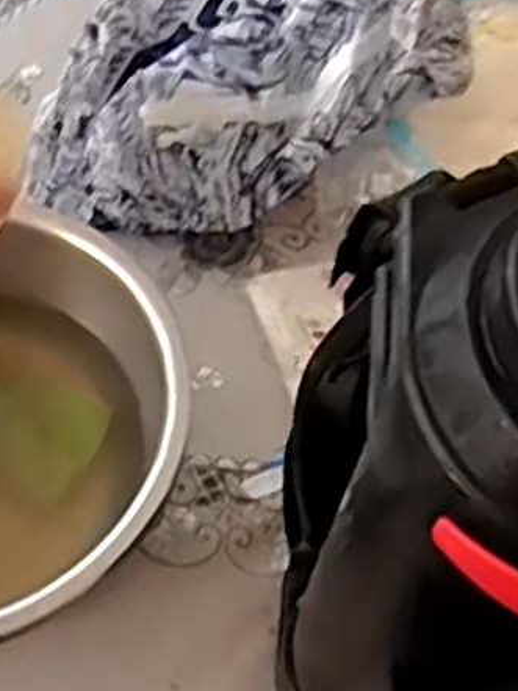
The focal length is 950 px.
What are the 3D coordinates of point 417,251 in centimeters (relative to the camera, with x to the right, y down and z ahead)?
(4.8, -2.9, 29.6)

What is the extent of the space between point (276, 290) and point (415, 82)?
0.176m

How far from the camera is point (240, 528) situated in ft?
1.999

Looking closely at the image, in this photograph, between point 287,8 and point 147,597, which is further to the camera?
point 287,8

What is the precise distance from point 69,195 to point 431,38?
0.946 ft

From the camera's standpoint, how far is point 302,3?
0.663 metres

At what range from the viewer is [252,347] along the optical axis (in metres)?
0.691

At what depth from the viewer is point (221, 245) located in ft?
2.441

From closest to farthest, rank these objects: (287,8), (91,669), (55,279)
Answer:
(91,669) → (55,279) → (287,8)

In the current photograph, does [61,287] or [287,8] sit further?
[287,8]

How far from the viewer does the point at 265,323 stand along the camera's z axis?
2.297ft

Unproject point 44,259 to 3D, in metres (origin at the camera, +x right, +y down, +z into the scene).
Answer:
(-0.140, -0.056, 0.614)

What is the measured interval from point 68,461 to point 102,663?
12.5 cm

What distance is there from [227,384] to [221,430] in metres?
0.036

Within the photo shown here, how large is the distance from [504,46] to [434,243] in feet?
1.755

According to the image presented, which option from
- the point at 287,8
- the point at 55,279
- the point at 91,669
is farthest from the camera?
the point at 287,8

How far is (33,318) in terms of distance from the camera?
0.623 m

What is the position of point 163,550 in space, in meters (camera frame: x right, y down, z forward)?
(-0.061, 0.130, 0.598)

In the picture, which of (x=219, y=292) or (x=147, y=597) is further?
(x=219, y=292)

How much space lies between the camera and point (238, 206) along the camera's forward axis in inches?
27.13

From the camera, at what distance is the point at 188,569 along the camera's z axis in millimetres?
591

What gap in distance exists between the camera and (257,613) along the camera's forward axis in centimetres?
58.2

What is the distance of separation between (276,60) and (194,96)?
7.1cm
